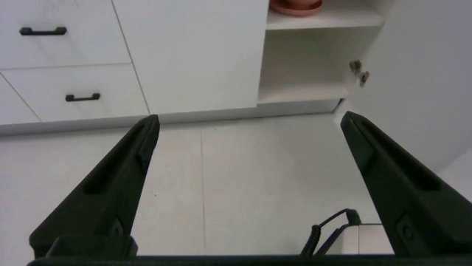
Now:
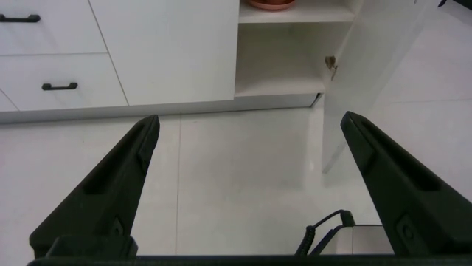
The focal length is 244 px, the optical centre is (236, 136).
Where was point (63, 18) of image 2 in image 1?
[89, 30]
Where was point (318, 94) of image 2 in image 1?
[341, 99]
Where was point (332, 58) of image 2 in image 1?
[358, 62]
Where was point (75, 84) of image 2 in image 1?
[98, 95]
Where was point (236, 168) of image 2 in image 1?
[261, 178]
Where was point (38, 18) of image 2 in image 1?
[65, 31]
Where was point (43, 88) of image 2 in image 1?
[67, 99]
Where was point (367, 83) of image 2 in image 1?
[398, 89]
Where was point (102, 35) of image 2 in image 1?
[127, 45]
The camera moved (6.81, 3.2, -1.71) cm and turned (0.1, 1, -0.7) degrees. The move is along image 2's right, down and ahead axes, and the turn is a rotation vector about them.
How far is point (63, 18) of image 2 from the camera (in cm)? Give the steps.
In image 1: (89, 30)
Lens distortion: small
With the camera's turn undone = (89, 30) rotated by (-0.1, -1, 0.7) degrees = (85, 28)
Shift in x = 85 - 63 = 22 px
Pixels from centre = 85 - 236 = -151 px
Depth = (focal length * move right - pixels from centre * move ahead) / shift = (244 * 6.81 - (-151) * (-1.71)) / 22 = (1661.64 - 258.21) / 22 = 1403.43 / 22 = 63.8 cm
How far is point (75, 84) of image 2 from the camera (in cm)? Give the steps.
In image 1: (98, 95)
Lens distortion: small
With the camera's turn undone = (98, 95) rotated by (-0.1, -1, 0.7) degrees = (93, 93)
Shift in x = 93 - 75 = 18 px
Pixels from centre = 93 - 236 = -143 px
Depth = (focal length * move right - pixels from centre * move ahead) / shift = (244 * 6.81 - (-143) * (-1.71)) / 18 = (1661.64 - 244.53) / 18 = 1417.11 / 18 = 78.7 cm
